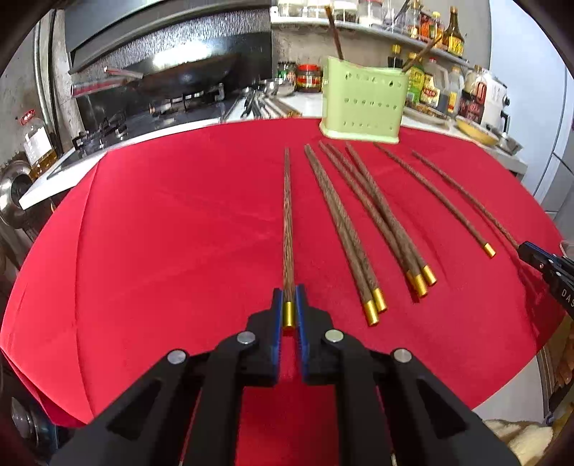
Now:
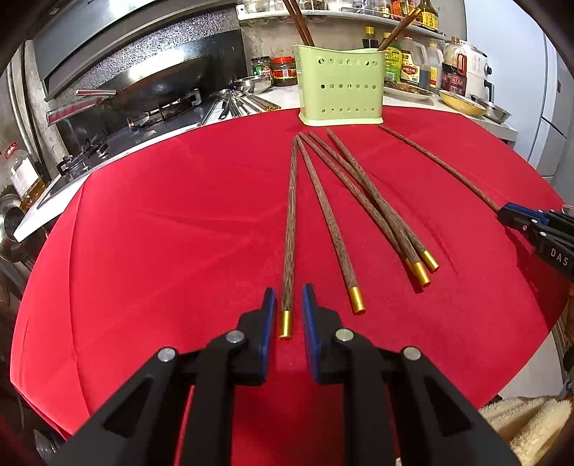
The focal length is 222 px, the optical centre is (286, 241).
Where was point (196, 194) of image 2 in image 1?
[215, 186]
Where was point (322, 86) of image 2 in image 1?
[345, 100]
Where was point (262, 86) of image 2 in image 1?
[285, 90]
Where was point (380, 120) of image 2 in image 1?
[397, 140]
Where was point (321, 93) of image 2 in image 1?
[344, 106]
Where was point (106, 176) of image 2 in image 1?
[124, 156]
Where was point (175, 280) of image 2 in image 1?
[187, 264]
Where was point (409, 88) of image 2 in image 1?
[427, 110]
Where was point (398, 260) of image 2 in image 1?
[399, 271]
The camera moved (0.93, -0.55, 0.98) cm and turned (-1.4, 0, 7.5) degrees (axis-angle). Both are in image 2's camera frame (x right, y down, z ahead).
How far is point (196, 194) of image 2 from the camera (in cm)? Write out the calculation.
Match in image 1: (215, 186)
Lens distortion: too large to triangulate
Estimated depth ≈ 21.8 cm
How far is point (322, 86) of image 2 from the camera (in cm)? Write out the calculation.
Match in image 1: (345, 100)
Lens distortion: too large to triangulate
Estimated depth ≈ 26.6 cm
